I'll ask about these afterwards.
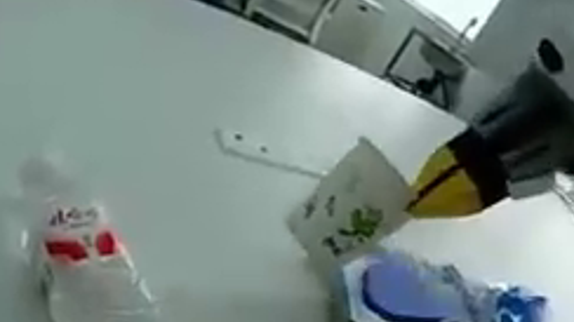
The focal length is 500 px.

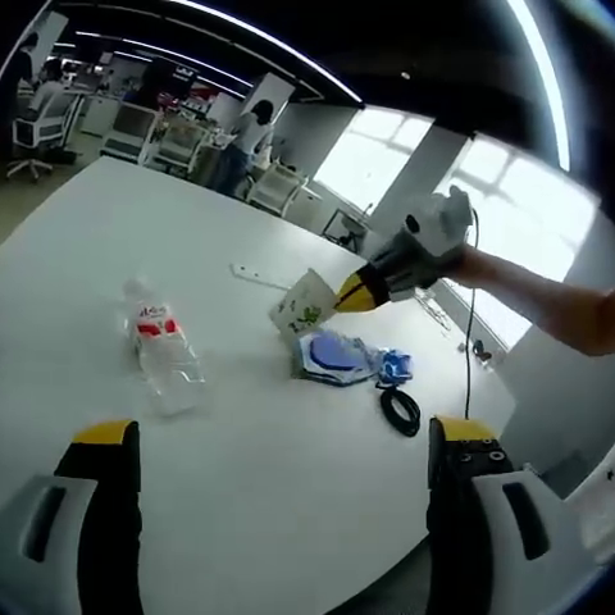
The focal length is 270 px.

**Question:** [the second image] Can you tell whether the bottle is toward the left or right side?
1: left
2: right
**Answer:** 1: left

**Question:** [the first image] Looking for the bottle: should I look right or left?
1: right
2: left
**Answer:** 2: left

